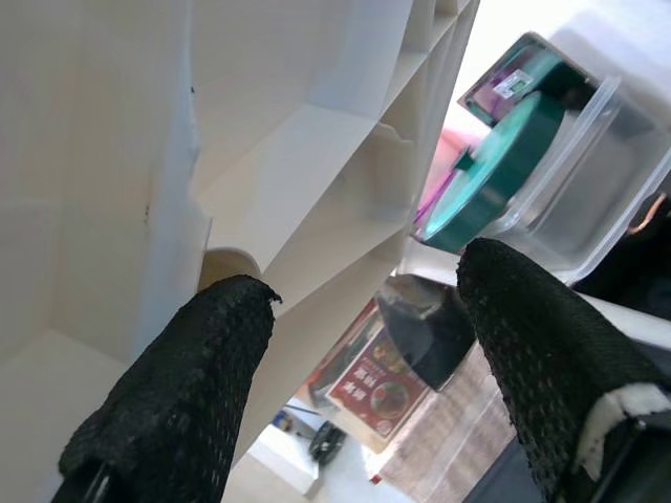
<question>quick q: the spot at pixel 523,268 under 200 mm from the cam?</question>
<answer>Yes.</answer>
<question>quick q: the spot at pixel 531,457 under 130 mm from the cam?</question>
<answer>Yes.</answer>
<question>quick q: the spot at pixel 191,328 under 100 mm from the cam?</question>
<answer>Yes.</answer>
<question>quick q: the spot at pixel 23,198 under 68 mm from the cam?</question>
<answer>No.</answer>
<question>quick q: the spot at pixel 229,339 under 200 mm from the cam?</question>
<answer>Yes.</answer>
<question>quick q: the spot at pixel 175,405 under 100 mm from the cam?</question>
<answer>Yes.</answer>
